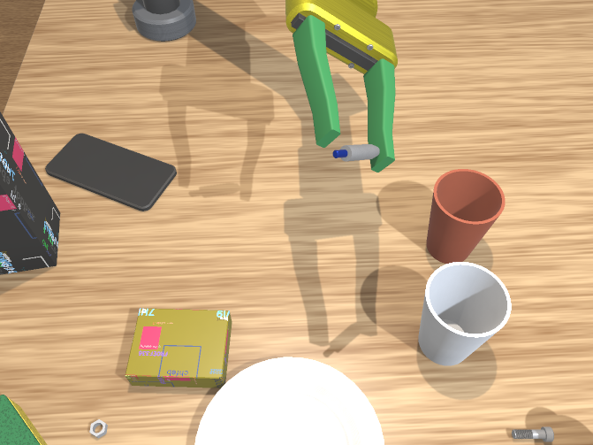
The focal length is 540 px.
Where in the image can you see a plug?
[356,152]

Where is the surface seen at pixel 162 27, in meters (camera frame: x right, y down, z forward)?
(-0.193, -0.280, 0.782)

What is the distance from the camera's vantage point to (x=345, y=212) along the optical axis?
24.48 inches

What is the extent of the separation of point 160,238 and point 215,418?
0.215 meters

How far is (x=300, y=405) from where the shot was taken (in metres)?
0.490

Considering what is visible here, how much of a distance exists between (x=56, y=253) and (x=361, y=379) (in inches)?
13.68

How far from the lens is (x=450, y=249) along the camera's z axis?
1.820ft

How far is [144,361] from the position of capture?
49.0 centimetres

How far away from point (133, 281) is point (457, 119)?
0.451 metres

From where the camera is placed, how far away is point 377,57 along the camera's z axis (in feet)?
1.466

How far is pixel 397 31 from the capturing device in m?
0.820

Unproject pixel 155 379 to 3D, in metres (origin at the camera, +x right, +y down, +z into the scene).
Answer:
(-0.127, 0.142, 0.489)

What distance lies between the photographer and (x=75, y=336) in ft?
1.749

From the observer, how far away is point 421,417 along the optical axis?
1.601ft

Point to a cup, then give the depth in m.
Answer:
(464, 203), 0.573 m

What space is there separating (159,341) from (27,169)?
21.8 centimetres

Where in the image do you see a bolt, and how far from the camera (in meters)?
(535, 433), 0.470 meters
